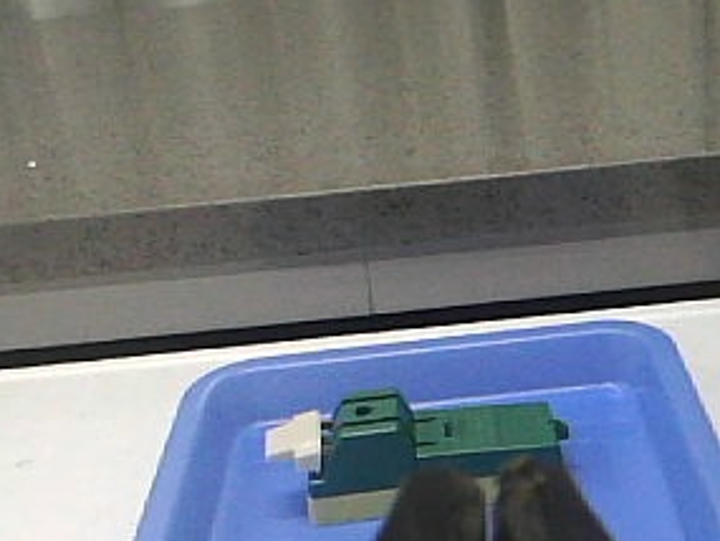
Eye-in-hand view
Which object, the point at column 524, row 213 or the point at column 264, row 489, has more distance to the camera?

the point at column 524, row 213

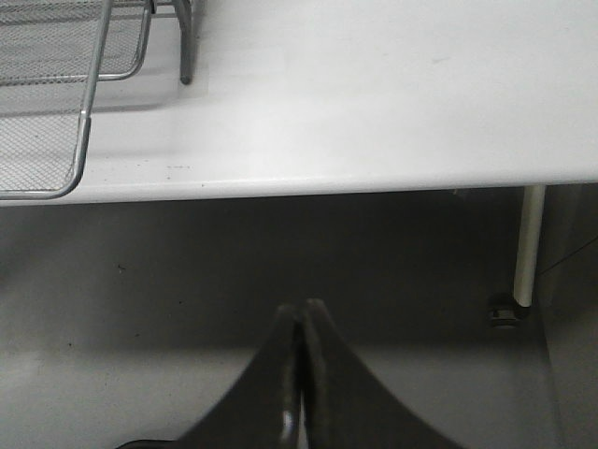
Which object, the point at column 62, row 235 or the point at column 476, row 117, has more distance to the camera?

the point at column 62, row 235

